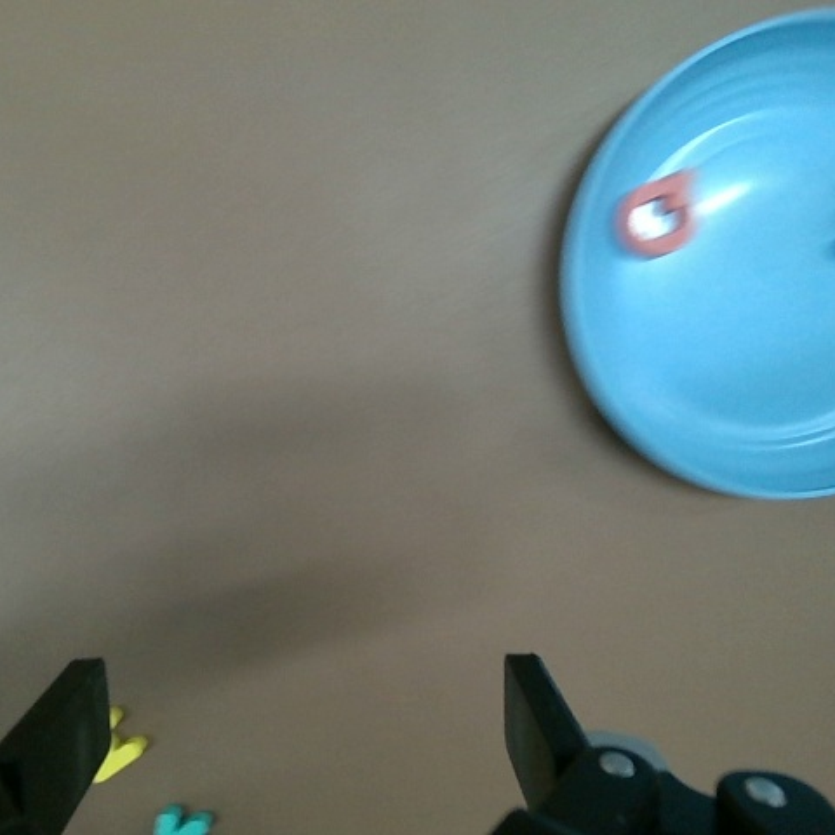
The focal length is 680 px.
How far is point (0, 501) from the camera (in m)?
0.339
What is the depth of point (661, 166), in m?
0.292
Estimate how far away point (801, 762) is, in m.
0.337
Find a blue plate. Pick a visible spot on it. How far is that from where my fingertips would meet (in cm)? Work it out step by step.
Where the fingertips would meet: pixel (307, 665), depth ~ 16.4 cm
Blue plate: pixel (733, 270), depth ~ 29.8 cm
Forward = object depth - fingertip depth = 29.8 - 16.4 = 13.4 cm
Right of the fingertips ~ 18.1 cm
Down from the fingertips ~ -12.7 cm
Straight-line distance = sqrt(forward**2 + right**2 + down**2) = sqrt(13.4**2 + 18.1**2 + (-12.7)**2) = 25.9 cm
